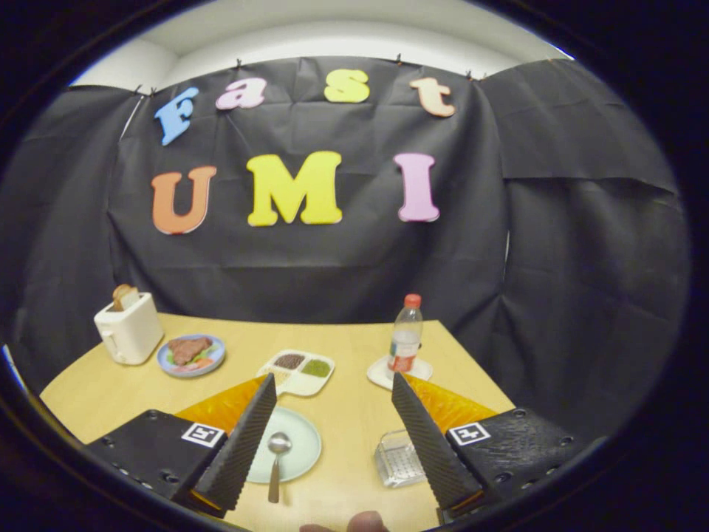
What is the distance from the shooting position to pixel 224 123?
677 millimetres

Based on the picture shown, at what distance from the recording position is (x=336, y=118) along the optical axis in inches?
29.97

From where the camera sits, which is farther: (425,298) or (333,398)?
(425,298)

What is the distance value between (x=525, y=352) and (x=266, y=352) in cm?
98.3

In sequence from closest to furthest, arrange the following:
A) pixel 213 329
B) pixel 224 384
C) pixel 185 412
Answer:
pixel 185 412 < pixel 224 384 < pixel 213 329

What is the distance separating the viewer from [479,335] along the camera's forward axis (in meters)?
0.948

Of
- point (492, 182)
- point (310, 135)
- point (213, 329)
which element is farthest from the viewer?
point (492, 182)

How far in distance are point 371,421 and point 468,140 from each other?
46.82 inches

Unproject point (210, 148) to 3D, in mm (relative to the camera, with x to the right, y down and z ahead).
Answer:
(-556, -540, 692)

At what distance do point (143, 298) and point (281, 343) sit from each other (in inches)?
17.54

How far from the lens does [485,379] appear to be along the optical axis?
17.21 inches

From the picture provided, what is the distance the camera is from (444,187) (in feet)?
2.844

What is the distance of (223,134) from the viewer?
690 mm

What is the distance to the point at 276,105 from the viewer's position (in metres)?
0.706

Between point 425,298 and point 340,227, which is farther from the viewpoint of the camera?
point 425,298

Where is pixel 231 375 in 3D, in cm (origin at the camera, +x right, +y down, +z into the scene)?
(-28.7, 29.7, 45.0)

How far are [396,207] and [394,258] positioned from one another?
0.738 ft

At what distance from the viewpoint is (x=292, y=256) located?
841 mm

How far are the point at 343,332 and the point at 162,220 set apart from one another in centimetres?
86.7

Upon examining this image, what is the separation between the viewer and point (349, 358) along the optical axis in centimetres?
57.8

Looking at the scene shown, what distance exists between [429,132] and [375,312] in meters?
0.901

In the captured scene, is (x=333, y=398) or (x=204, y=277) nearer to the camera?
(x=333, y=398)

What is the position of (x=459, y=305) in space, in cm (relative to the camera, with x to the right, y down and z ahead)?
(45.1, 19.0, 93.4)
